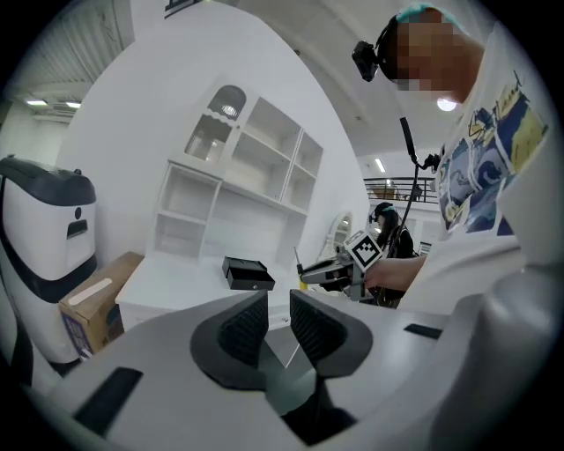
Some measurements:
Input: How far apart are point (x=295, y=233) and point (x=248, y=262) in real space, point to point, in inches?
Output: I get 18.4 inches.
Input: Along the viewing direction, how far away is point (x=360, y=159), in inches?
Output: It's about 171.0 inches away.
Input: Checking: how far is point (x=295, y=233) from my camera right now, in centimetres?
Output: Looks like 111.1 centimetres.
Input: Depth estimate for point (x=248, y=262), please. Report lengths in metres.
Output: About 0.825 metres.
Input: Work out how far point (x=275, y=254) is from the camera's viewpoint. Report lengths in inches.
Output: Close to 48.0 inches.
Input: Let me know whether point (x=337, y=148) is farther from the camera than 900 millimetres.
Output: Yes
